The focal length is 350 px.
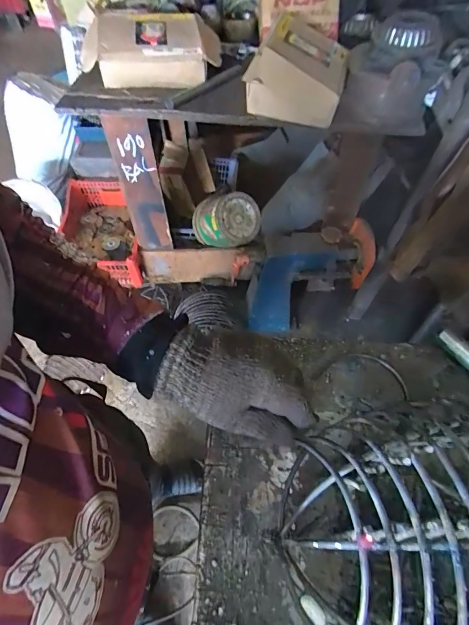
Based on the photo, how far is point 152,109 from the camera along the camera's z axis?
2.918ft

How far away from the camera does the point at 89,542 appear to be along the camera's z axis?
21.9cm

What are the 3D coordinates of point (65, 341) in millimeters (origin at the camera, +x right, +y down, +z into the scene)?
(-156, 27, 327)

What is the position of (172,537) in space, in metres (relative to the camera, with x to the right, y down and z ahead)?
(-0.189, 0.688, 1.047)

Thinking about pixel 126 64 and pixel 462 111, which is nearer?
pixel 462 111

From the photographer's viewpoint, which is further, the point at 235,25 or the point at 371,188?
the point at 371,188

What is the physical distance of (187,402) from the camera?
306mm

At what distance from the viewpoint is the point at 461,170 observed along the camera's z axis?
72.7 cm

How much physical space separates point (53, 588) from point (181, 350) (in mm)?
175

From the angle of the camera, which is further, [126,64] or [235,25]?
[235,25]

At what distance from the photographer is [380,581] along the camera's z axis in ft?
0.96

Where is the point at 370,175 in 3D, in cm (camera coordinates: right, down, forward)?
(48.4, -48.4, 125.5)

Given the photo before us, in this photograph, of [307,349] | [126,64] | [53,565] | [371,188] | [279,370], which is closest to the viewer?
[53,565]

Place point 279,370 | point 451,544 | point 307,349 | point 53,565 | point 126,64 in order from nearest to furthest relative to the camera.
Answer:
point 53,565 → point 451,544 → point 279,370 → point 307,349 → point 126,64

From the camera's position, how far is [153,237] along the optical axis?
1266 mm

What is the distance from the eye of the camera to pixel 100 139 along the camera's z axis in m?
1.48

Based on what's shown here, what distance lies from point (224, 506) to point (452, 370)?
0.971 feet

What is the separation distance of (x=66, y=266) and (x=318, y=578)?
0.35 metres

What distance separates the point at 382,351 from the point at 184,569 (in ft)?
3.17

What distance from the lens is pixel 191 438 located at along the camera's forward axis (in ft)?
3.96

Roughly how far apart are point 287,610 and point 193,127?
6.130 ft

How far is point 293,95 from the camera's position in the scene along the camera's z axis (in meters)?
0.83

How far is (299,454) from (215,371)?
0.13 meters
